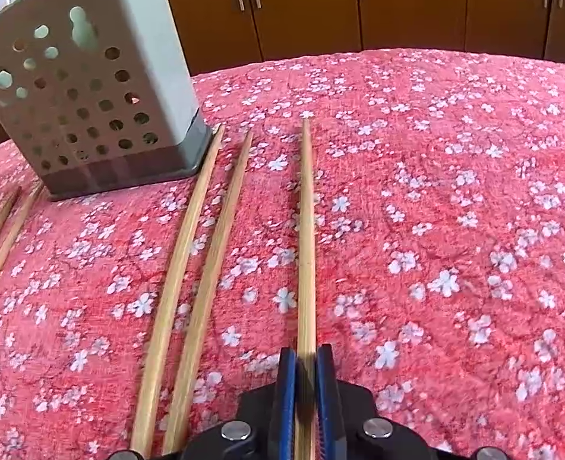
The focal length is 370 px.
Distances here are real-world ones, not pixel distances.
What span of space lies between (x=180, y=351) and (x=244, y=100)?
0.662 ft

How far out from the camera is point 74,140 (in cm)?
19.9

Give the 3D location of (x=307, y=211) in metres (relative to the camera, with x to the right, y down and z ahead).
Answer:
(0.012, -0.009, 0.172)

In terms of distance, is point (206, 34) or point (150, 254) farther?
point (206, 34)

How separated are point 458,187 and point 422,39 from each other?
131.6cm

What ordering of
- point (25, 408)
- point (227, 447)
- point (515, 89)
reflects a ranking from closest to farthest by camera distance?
1. point (227, 447)
2. point (25, 408)
3. point (515, 89)

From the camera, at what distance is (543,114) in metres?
0.216

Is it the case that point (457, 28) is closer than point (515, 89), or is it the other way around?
point (515, 89)

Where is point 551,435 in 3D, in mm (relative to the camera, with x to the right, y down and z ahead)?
(91, 67, 84)

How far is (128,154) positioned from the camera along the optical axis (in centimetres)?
20.8

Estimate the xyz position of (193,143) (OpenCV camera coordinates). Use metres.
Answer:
(-0.055, -0.054, 0.219)

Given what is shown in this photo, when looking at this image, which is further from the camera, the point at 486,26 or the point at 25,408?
the point at 486,26

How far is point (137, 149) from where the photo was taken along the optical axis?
205 mm

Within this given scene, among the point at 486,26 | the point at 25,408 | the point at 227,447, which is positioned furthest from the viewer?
the point at 486,26

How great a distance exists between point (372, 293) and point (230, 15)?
1322mm

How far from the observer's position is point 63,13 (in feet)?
0.441

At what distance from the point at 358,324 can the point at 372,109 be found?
0.530 ft

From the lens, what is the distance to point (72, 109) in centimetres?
18.1

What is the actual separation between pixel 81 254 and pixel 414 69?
284 millimetres

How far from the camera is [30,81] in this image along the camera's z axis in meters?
0.163

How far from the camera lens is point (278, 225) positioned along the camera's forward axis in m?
0.174

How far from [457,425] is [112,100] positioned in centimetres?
21.9

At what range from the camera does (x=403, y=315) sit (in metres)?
0.130
